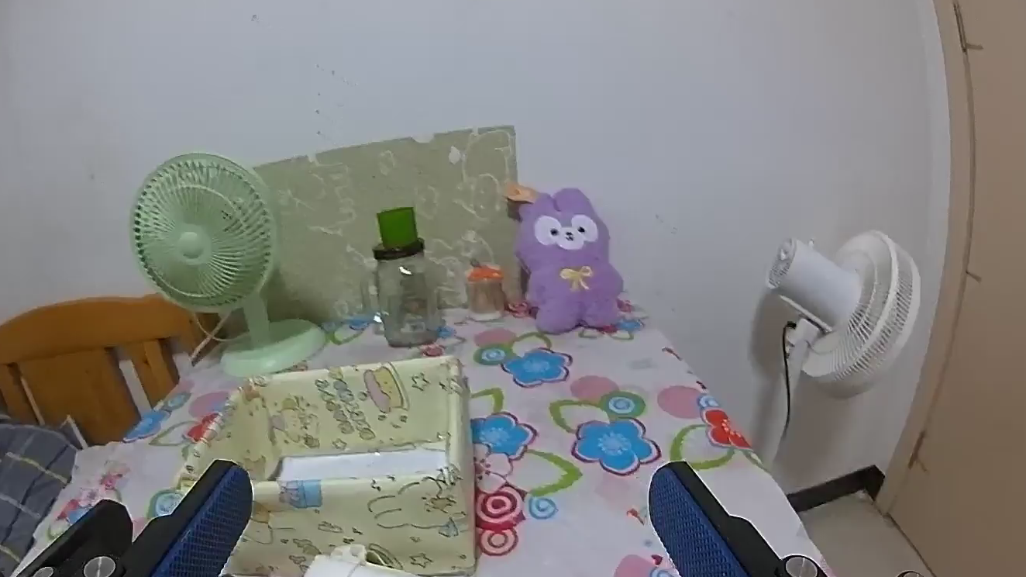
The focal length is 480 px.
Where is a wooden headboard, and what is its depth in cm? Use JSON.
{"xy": [56, 348], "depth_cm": 81.4}
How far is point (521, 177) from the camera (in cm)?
71.0
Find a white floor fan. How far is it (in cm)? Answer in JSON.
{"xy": [856, 303], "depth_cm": 54.5}
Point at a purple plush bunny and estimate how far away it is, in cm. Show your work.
Pixel: (563, 240)
Opposite edges: (527, 270), (608, 252)
Apparent span = √((608 - 527)² + (270 - 252)²) = 83 px
Physical span ≈ 11.8 cm
Distance from the camera = focal length × physical span / apparent span = 480 × 11.8 / 83 = 68.2 cm
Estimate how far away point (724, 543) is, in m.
0.071
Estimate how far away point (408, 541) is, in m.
0.280
